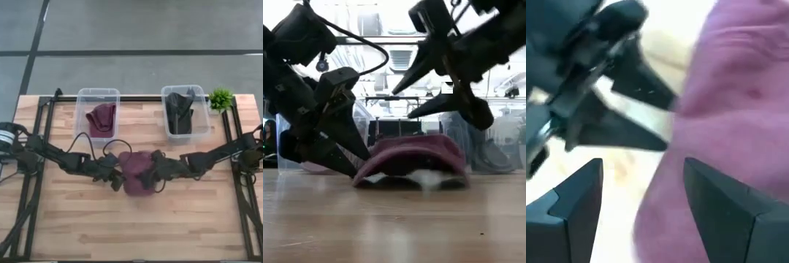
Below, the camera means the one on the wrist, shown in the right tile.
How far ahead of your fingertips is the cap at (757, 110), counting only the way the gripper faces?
5.9 centimeters

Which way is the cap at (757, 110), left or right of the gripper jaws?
right

